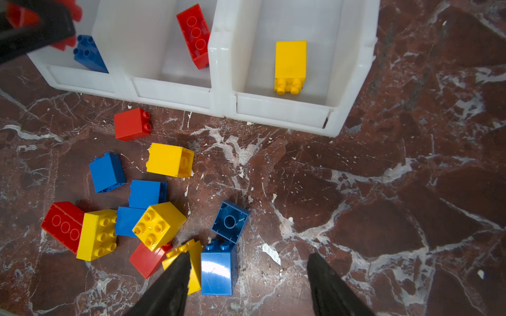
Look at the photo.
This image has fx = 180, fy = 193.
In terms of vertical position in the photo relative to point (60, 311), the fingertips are further up.
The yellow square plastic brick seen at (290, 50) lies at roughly 18.8 centimetres from the camera.
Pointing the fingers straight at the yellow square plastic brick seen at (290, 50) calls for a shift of 4.9 centimetres right and 9.8 centimetres up.
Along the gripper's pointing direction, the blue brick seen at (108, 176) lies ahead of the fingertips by 13.4 centimetres.
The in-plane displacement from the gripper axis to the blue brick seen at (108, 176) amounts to 17.4 centimetres left and 3.3 centimetres down.
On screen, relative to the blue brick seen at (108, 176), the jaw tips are lower.
